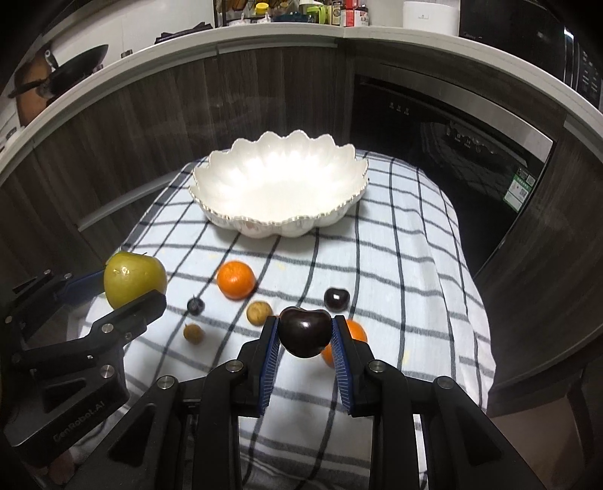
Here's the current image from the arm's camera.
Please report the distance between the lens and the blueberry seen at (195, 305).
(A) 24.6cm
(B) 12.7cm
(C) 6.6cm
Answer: (A)
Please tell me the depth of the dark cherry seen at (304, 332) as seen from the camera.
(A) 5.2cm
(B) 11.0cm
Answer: (B)
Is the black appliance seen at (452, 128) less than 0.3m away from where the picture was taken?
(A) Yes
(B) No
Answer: (B)
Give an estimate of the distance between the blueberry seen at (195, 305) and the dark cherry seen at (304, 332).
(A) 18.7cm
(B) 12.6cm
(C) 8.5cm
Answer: (A)
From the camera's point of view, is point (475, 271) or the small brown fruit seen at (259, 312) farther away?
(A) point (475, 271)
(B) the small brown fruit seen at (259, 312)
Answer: (A)
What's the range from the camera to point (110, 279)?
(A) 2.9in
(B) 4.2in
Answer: (B)
